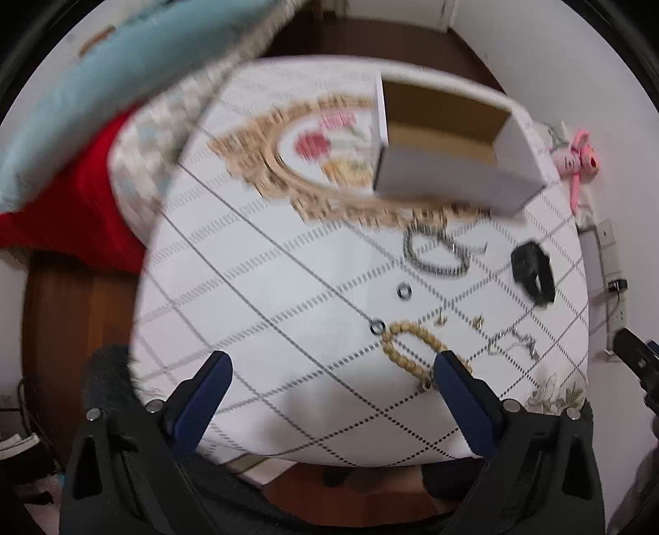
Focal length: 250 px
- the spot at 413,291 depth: 216 mm
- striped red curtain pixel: not in this picture
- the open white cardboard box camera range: 255 mm
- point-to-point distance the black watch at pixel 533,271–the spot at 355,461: 245 mm
